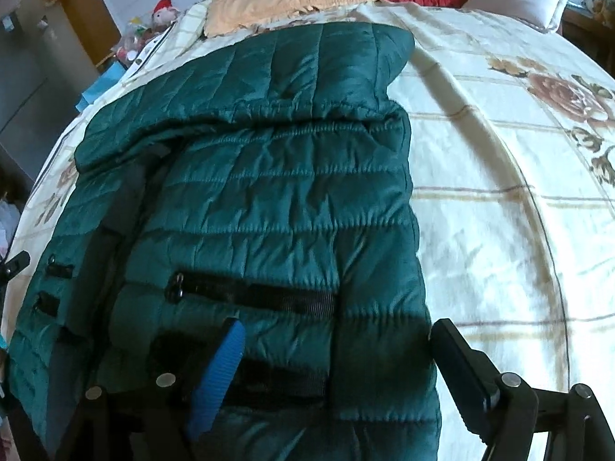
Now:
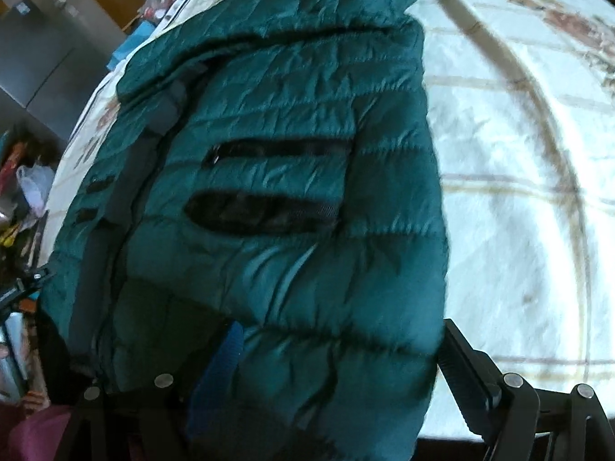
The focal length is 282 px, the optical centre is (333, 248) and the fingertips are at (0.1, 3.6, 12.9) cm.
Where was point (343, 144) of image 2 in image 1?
[326, 301]
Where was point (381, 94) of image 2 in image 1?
[369, 232]
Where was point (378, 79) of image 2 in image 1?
[365, 208]
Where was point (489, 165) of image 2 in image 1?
[481, 308]
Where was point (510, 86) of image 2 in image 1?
[503, 195]
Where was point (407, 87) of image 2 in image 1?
[398, 221]
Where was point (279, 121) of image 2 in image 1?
[250, 257]
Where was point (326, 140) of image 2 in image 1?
[306, 293]
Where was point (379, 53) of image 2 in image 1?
[362, 160]
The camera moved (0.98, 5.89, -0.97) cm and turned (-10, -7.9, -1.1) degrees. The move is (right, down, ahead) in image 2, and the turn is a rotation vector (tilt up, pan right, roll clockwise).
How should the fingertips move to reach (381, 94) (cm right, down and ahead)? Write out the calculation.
Same point in image 1: (369, 232)
Lens distortion: too large to triangulate
Depth ≈ 14.9 cm
Right of the camera ≈ 2.9 cm
Down from the camera ≈ -9.3 cm
From the fingertips = (right, down, depth) - fingertips = (2.9, -9.3, 14.9) - (0.1, 3.6, 12.9) = (2.8, -12.9, 2.0) cm
Is that point where the fingertips would close? no
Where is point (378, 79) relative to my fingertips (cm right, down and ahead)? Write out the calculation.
Same point in image 1: (365, 208)
Lens distortion: too large to triangulate
Depth ≈ 15.5 cm
Right of the camera ≈ 2.9 cm
Down from the camera ≈ -10.8 cm
From the fingertips = (right, down, depth) - fingertips = (2.9, -10.8, 15.5) - (0.1, 3.6, 12.9) = (2.8, -14.4, 2.6) cm
Is that point where the fingertips would close? no
